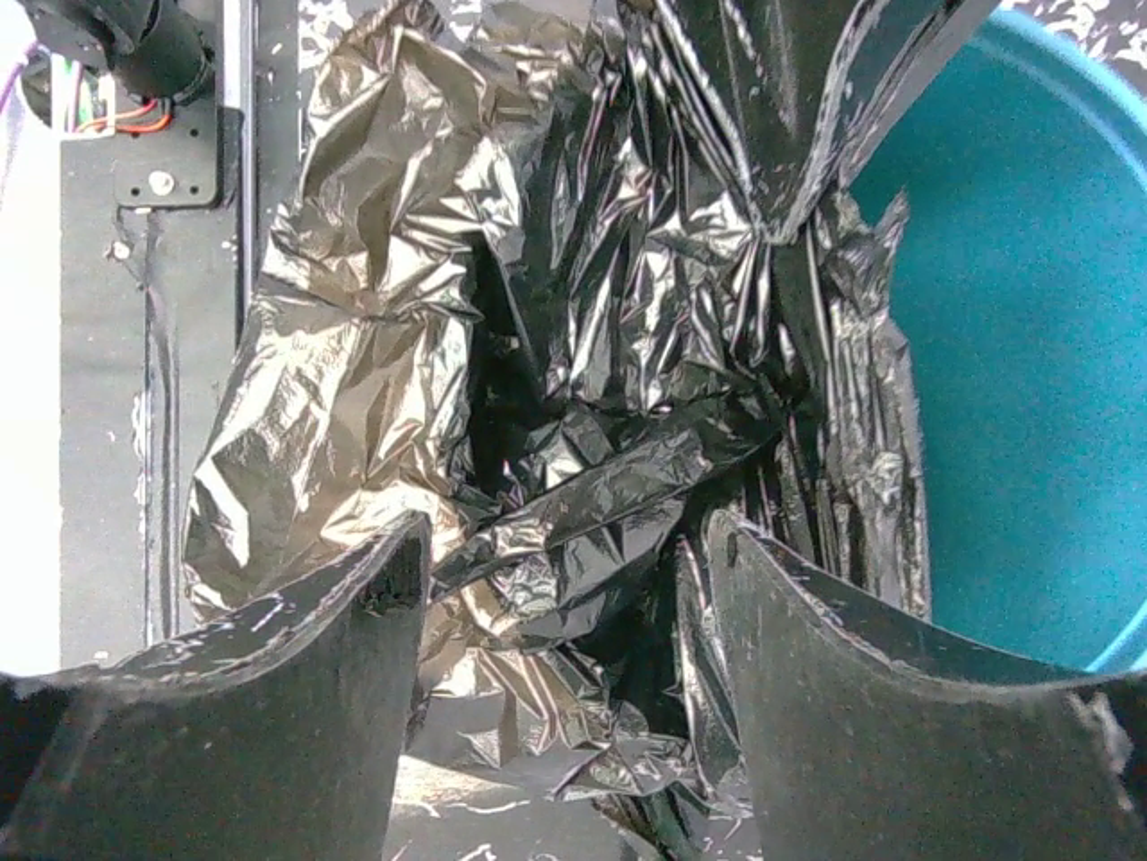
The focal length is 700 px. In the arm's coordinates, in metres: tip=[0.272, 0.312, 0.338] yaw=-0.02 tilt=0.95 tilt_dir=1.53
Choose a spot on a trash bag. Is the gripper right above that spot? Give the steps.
Trash bag: pixel (540, 330)
Going straight down, the gripper lands at: (569, 523)
Offset right in the picture ≈ -0.008 m
Offset up in the picture ≈ 0.056 m
Picture right, in the arm's axes = (cos(yaw), sin(yaw)) = (cos(-0.02), sin(-0.02)) = (1.000, -0.020)
Picture up, in the arm's axes = (-sin(yaw), cos(yaw)) = (0.020, 1.000)
Move = offset right × picture right + offset up × picture up = -0.008 × (1.000, -0.020) + 0.056 × (0.020, 1.000) = (-0.007, 0.056) m
Goal = tip + move = (0.272, 0.312) + (-0.007, 0.056) = (0.265, 0.368) m
Length of the move = √((-0.007)² + 0.056²) = 0.056 m
Lined up (within 0.02 m)? 0.056 ≥ 0.02, so no
